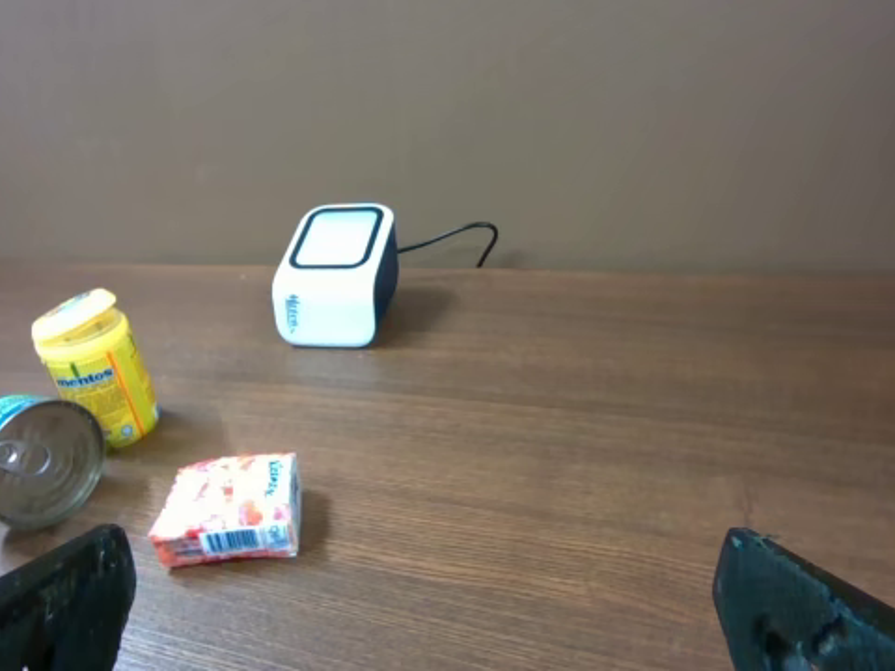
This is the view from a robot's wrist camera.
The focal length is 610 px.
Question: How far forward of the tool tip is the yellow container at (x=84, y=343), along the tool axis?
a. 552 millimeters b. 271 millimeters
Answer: b. 271 millimeters

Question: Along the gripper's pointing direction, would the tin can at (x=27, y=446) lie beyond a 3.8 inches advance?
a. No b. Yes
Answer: b. Yes

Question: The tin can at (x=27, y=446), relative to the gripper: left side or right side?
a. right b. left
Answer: b. left

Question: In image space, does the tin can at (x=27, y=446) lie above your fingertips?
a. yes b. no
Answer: a. yes

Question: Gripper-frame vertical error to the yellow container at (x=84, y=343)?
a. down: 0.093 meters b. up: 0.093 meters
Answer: a. down: 0.093 meters

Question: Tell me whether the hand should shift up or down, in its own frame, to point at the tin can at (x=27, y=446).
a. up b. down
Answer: b. down

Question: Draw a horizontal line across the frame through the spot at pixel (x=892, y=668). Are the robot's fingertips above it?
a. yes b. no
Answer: a. yes

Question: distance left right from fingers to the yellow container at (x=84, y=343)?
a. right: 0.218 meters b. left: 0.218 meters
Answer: b. left: 0.218 meters

